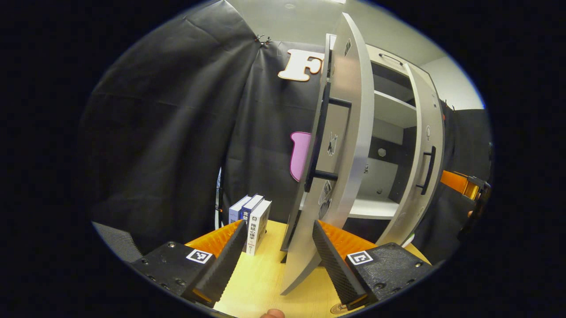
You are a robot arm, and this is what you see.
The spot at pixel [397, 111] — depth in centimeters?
Around 39.4cm.
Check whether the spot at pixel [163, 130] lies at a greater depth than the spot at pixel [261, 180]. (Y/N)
N.
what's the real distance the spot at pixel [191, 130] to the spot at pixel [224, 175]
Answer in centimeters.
Around 33.6cm.
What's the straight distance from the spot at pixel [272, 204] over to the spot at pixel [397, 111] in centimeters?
Around 80.7cm.
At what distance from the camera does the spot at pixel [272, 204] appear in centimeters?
Around 75.2cm.
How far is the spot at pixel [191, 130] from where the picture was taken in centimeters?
Around 41.9cm.
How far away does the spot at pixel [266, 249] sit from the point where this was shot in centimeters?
Around 50.2cm.
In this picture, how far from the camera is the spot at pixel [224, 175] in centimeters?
Around 68.0cm.
